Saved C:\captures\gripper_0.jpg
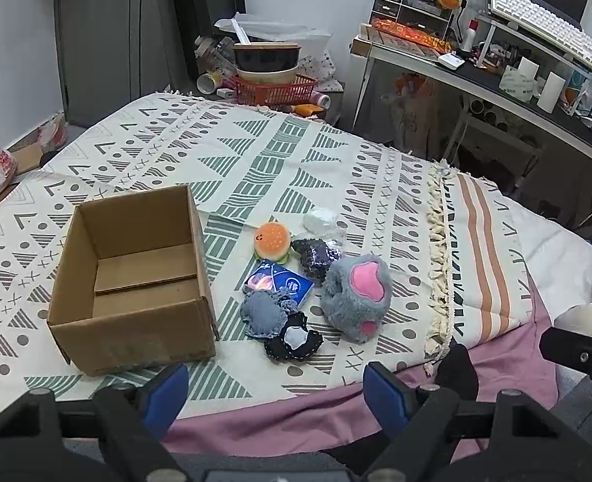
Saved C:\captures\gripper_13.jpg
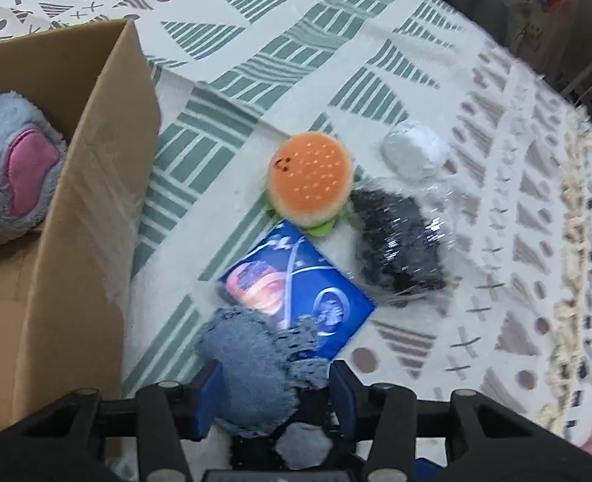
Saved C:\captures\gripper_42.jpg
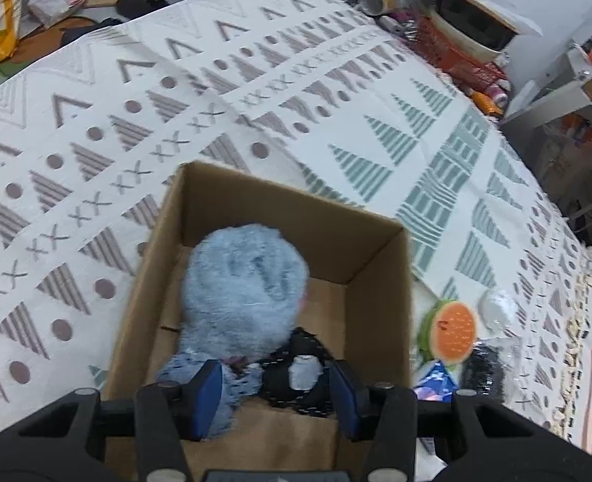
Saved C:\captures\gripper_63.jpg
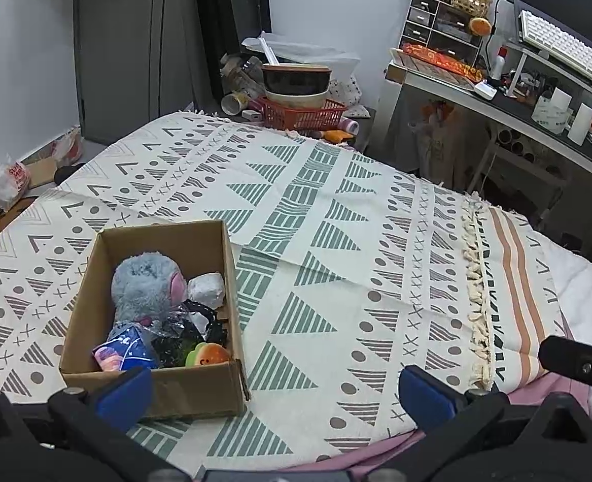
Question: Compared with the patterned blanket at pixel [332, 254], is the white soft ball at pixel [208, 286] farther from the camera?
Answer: No.

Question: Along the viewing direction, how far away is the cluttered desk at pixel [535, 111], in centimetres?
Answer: The cluttered desk at pixel [535, 111] lies at roughly 71.1 centimeters from the camera.

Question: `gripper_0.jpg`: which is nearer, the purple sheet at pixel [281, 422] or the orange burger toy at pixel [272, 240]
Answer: Of the purple sheet at pixel [281, 422] and the orange burger toy at pixel [272, 240], the camera is closer to the purple sheet.

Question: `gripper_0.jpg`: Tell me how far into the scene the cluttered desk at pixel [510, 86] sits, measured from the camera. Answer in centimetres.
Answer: The cluttered desk at pixel [510, 86] lies at roughly 71.7 centimeters from the camera.

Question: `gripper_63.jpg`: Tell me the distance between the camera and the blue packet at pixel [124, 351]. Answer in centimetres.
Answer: The camera sees the blue packet at pixel [124, 351] at a depth of 33.4 centimeters.

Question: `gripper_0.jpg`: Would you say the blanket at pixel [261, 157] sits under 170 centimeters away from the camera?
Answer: Yes.

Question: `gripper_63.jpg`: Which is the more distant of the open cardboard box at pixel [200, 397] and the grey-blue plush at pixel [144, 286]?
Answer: For the open cardboard box at pixel [200, 397] versus the grey-blue plush at pixel [144, 286], the deeper object is the grey-blue plush.

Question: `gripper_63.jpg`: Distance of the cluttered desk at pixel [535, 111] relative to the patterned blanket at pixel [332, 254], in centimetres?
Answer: The real-world distance between the patterned blanket at pixel [332, 254] and the cluttered desk at pixel [535, 111] is approximately 61.7 centimeters.

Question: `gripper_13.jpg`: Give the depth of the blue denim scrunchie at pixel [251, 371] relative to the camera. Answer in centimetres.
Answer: Seen from the camera, the blue denim scrunchie at pixel [251, 371] lies at a depth of 17.0 centimeters.

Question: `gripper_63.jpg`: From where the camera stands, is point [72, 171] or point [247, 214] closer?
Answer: Of point [72, 171] and point [247, 214], the shallower in depth is point [247, 214].

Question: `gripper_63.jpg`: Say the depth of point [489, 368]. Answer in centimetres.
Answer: The range from the camera to point [489, 368] is 43.6 centimeters.

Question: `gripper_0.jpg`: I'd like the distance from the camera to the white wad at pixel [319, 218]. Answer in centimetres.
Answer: Relative to the camera, the white wad at pixel [319, 218] sits at a depth of 56.2 centimeters.

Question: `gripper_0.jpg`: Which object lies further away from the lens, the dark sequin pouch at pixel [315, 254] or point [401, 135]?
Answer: From the camera's viewpoint, the farther of the dark sequin pouch at pixel [315, 254] and point [401, 135] is point [401, 135].

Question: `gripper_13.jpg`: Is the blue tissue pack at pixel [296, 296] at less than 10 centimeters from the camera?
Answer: No.

